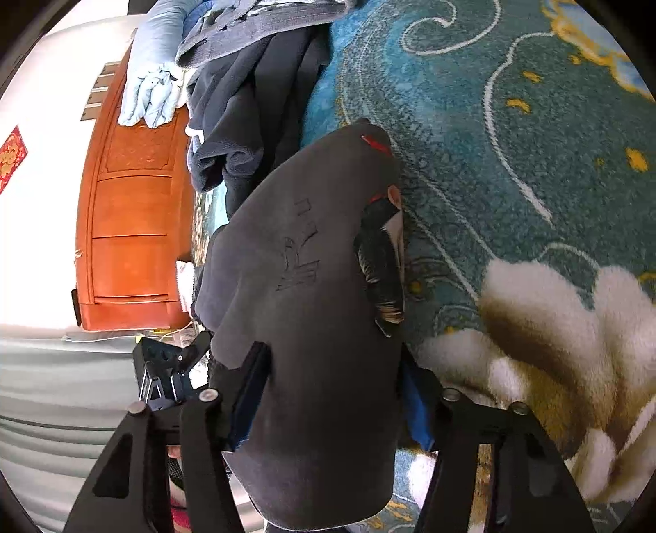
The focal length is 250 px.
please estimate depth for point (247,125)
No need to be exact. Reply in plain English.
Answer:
Estimated at 18 cm.
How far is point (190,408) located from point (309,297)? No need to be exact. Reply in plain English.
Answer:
Straight line: 6 cm.
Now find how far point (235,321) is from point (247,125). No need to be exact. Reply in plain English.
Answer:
It comes to 16 cm.
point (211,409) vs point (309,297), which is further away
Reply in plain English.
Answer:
Point (309,297).
